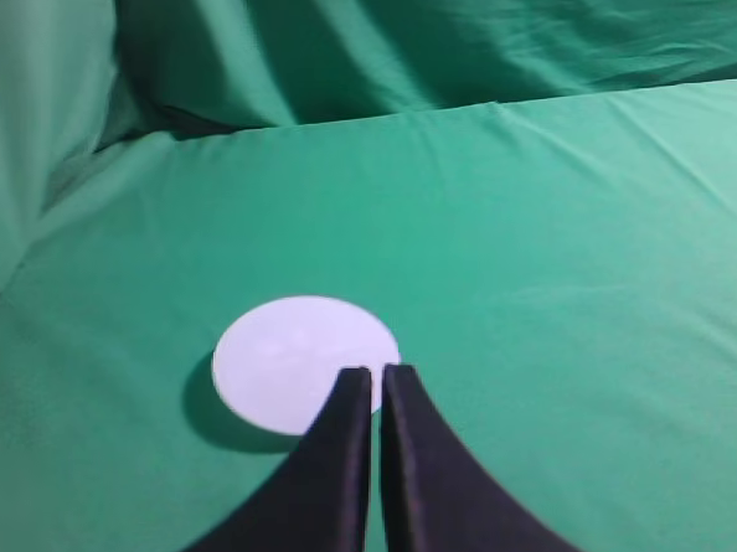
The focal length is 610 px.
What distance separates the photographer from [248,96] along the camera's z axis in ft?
2.256

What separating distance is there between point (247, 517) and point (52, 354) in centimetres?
40.2

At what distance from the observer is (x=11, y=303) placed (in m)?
0.469

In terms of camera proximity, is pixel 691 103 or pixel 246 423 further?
pixel 691 103

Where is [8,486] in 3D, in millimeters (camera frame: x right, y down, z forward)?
(-194, 113, 335)

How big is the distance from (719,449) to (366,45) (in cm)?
53.8

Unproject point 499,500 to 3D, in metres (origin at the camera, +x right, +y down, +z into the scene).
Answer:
(0.016, 0.027, 0.076)

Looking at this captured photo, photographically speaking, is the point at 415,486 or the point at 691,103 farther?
the point at 691,103

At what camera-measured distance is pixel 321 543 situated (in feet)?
0.215

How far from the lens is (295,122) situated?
2.415ft

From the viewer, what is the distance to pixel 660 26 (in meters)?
0.726

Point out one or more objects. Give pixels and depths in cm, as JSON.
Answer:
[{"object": "round white plate", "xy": [297, 357], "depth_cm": 39.0}]

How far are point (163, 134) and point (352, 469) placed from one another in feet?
2.266

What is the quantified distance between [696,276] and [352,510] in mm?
438

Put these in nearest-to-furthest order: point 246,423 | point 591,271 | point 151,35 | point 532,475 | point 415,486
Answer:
point 415,486
point 532,475
point 246,423
point 591,271
point 151,35

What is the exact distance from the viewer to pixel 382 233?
518mm

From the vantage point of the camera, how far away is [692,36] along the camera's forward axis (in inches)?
29.16

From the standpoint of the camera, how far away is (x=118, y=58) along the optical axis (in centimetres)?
66.4
